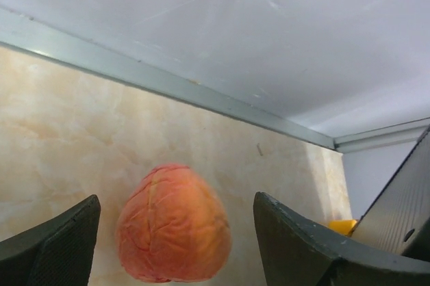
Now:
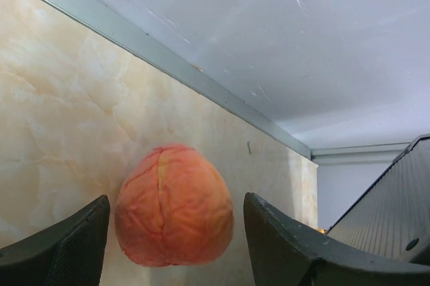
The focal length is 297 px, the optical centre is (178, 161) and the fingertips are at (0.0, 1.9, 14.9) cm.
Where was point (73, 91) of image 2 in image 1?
[72, 130]
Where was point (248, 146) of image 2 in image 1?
[258, 148]
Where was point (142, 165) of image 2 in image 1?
[140, 185]
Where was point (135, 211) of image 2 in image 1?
[128, 228]
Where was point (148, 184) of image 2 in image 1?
[140, 203]
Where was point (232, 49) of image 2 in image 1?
[223, 59]
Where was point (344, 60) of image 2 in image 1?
[341, 49]
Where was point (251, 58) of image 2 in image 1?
[244, 64]
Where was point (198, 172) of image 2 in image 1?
[184, 190]
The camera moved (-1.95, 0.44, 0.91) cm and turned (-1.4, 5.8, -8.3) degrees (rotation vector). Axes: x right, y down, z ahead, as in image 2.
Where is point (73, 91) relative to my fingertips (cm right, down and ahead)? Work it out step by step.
Match in image 1: (72, 130)
Lens distortion: small
With the camera's turn undone = (72, 130) rotated by (1.4, -5.8, 8.3) degrees = (43, 103)
Disparity in x = 43 − 73 = -30 px
Pixels from centre = 43 − 178 = -135 px
Depth = (focal length × move right − pixels from centre × move ahead) / disparity = (297 × (-1.95) − (-135) × 0.91) / (-30) = (-579.15 − (-122.85)) / (-30) = -456.3 / (-30) = 15.2 cm
Right of the camera = (x − centre x) × depth / focal length = (73 − 178) × 15.2 / 297 = -5.4 cm
Down from the camera = (y − centre y) × depth / focal length = (91 − 161) × 15.2 / 297 = -3.6 cm
From the fingertips = (right, down, depth) − fingertips = (-5.4, -3.6, 15.2) − (0.0, 1.9, 14.9) = (-5.4, -5.5, 0.3) cm
Between the fingers? no
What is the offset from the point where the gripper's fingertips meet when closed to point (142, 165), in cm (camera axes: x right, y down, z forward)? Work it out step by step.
Match in image 1: (140, 185)
Lens distortion: small
With the camera's turn undone = (140, 185) rotated by (1.4, -5.8, 8.3) degrees = (106, 170)
Disparity in x = 106 − 142 = -36 px
Pixels from centre = 106 − 178 = -72 px
Depth = (focal length × move right − pixels from centre × move ahead) / disparity = (297 × (-1.95) − (-72) × 0.91) / (-36) = (-579.15 − (-65.52)) / (-36) = -513.63 / (-36) = 14.3 cm
Right of the camera = (x − centre x) × depth / focal length = (142 − 178) × 14.3 / 297 = -1.7 cm
Down from the camera = (y − centre y) × depth / focal length = (165 − 161) × 14.3 / 297 = 0.2 cm
From the fingertips = (right, down, depth) − fingertips = (-1.7, 0.2, 14.3) − (0.0, 1.9, 14.9) = (-1.7, -1.7, -0.6) cm
Between the fingers? maybe
